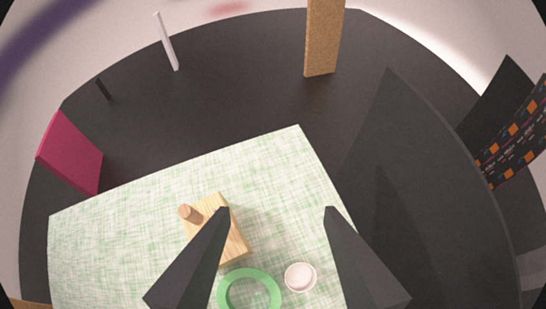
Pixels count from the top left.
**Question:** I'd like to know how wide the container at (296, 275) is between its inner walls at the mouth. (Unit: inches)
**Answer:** 2 inches

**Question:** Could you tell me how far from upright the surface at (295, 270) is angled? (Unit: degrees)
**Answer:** 90°

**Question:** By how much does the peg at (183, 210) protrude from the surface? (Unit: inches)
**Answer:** 2 inches

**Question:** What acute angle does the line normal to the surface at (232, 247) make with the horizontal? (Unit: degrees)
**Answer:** 90°

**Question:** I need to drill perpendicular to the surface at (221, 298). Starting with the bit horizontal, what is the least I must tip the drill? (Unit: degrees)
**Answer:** 89°

